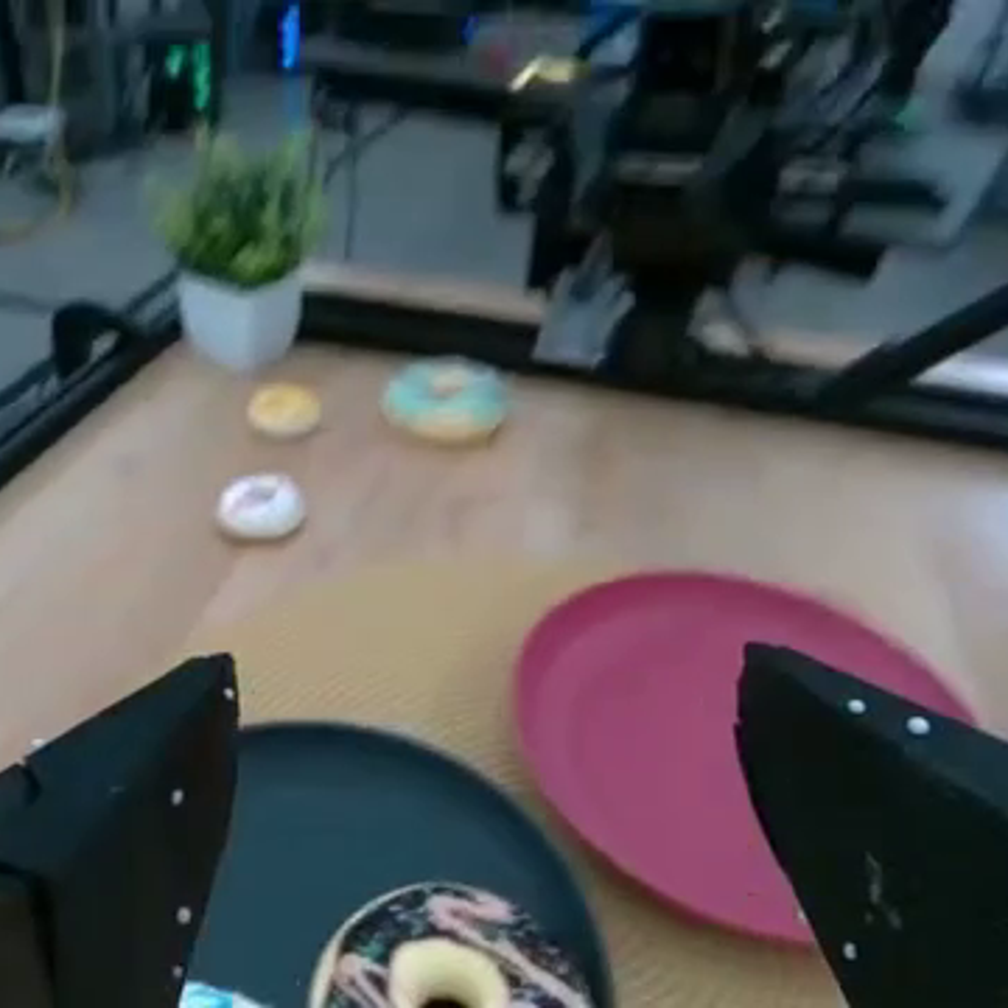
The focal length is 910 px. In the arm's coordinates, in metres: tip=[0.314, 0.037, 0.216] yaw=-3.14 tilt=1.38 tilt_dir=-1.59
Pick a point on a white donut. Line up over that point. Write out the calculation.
White donut: at (261, 508)
Spot straight below the gripper: below the picture
Error right in the picture: about -0.072 m
Error up in the picture: about 0.356 m
Picture right, in the arm's axes = (cos(yaw), sin(yaw)) = (cos(-3.14), sin(-3.14)) = (-1.000, -0.002)
Picture up, in the arm's axes = (-sin(yaw), cos(yaw)) = (0.002, -1.000)
Move = error right * picture right + error up * picture up = -0.072 * (-1.000, -0.002) + 0.356 * (0.002, -1.000) = (0.073, -0.356) m
Goal = tip + move = (0.314, 0.037) + (0.073, -0.356) = (0.387, -0.319) m
Distance to move = sqrt(0.073^2 + (-0.356)^2) = 0.363 m
Lined up before moving (within 0.02 m)? 0.363 >= 0.02, so no
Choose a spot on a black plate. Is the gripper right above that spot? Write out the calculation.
Black plate: at (368, 816)
Spot straight below the gripper: below the picture
Error right in the picture: about -0.006 m
Error up in the picture: about 0.151 m
Picture right, in the arm's axes = (cos(yaw), sin(yaw)) = (cos(-3.14), sin(-3.14)) = (-1.000, -0.002)
Picture up, in the arm's axes = (-sin(yaw), cos(yaw)) = (0.002, -1.000)
Move = error right * picture right + error up * picture up = -0.006 * (-1.000, -0.002) + 0.151 * (0.002, -1.000) = (0.006, -0.151) m
Goal = tip + move = (0.314, 0.037) + (0.006, -0.151) = (0.320, -0.114) m
Distance to move = sqrt(0.006^2 + (-0.151)^2) = 0.151 m
Lined up (within 0.02 m)? 0.151 >= 0.02, so no
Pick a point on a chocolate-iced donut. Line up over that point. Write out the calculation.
Chocolate-iced donut: at (441, 947)
Spot straight below the gripper: below the picture
Error right in the picture: about 0.017 m
Error up in the picture: about 0.084 m
Picture right, in the arm's axes = (cos(yaw), sin(yaw)) = (cos(-3.14), sin(-3.14)) = (-1.000, -0.002)
Picture up, in the arm's axes = (-sin(yaw), cos(yaw)) = (0.002, -1.000)
Move = error right * picture right + error up * picture up = 0.017 * (-1.000, -0.002) + 0.084 * (0.002, -1.000) = (-0.017, -0.084) m
Goal = tip + move = (0.314, 0.037) + (-0.017, -0.084) = (0.297, -0.047) m
Distance to move = sqrt((-0.017)^2 + (-0.084)^2) = 0.086 m
Lined up before moving (within 0.02 m)? 0.086 >= 0.02, so no
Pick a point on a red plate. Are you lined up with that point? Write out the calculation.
Red plate: at (634, 648)
Spot straight below the gripper: below the picture
Error right in the picture: about 0.117 m
Error up in the picture: about 0.254 m
Picture right, in the arm's axes = (cos(yaw), sin(yaw)) = (cos(-3.14), sin(-3.14)) = (-1.000, -0.002)
Picture up, in the arm's axes = (-sin(yaw), cos(yaw)) = (0.002, -1.000)
Move = error right * picture right + error up * picture up = 0.117 * (-1.000, -0.002) + 0.254 * (0.002, -1.000) = (-0.116, -0.254) m
Goal = tip + move = (0.314, 0.037) + (-0.116, -0.254) = (0.198, -0.217) m
Distance to move = sqrt((-0.116)^2 + (-0.254)^2) = 0.279 m
Lined up (within 0.02 m)? 0.279 >= 0.02, so no
